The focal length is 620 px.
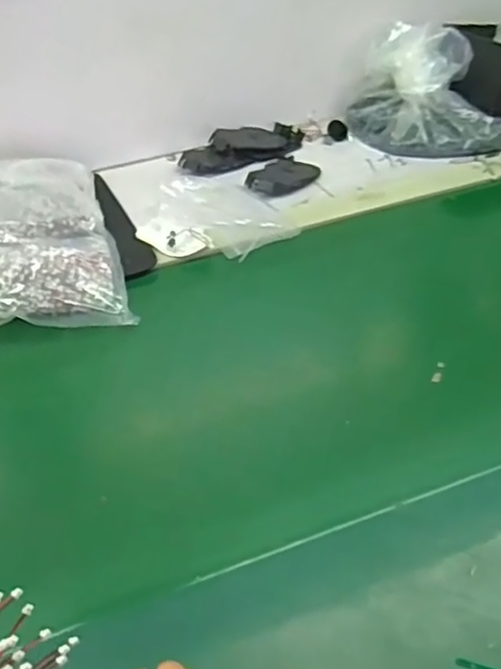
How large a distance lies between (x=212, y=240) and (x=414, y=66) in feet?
1.460

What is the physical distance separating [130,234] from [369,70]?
0.474 metres

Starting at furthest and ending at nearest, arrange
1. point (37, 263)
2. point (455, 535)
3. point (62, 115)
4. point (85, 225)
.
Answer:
point (62, 115) > point (85, 225) > point (37, 263) > point (455, 535)

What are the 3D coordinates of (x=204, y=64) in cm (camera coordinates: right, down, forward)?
(-7.6, -41.5, 101.2)

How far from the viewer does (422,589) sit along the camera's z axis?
413 millimetres

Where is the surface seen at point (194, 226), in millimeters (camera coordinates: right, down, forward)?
(-69, -127, 752)

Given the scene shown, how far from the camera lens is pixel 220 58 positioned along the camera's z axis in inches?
39.81

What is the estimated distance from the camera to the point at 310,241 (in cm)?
75.0

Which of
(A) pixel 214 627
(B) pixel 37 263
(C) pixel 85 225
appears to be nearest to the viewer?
(A) pixel 214 627

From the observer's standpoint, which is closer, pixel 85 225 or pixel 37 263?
pixel 37 263

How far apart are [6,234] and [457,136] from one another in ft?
2.102

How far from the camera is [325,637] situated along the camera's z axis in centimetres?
38.5

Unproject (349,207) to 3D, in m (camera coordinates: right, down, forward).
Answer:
(0.123, -0.160, 0.835)

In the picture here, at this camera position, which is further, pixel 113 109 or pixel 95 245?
pixel 113 109

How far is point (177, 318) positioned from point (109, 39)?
0.505 metres

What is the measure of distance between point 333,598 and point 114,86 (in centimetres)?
85.8

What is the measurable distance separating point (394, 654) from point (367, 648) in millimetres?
17

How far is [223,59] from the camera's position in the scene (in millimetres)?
1012

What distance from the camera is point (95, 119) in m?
1.008

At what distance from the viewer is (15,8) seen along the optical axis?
2.882ft

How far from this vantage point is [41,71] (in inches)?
36.95

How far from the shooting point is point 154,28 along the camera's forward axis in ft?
3.194

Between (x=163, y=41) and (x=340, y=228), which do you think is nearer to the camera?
(x=340, y=228)
